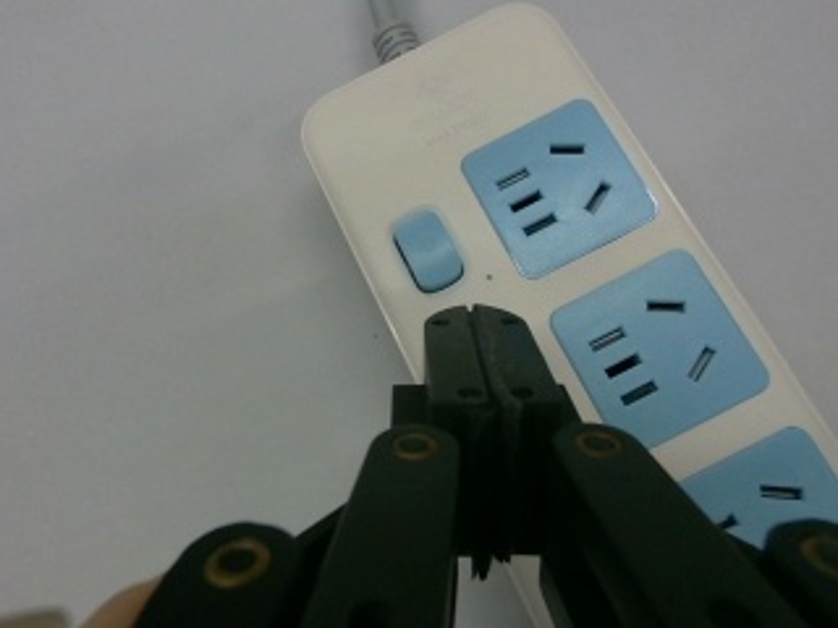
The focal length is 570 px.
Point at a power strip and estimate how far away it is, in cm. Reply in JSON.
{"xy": [506, 208], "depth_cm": 12.9}
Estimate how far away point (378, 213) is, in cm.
13.3
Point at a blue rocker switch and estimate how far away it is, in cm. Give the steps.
Position in the image: (422, 239)
Opposite edges: (409, 214), (446, 287)
Size in pixels = sqrt((446 - 409)**2 + (287 - 214)**2) = 82 px
True size ~ 1.9 cm
Depth = focal length * true size / size in pixels = 570 * 1.9 / 82 = 13.2 cm
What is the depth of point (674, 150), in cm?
16.0
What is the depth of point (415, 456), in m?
0.07
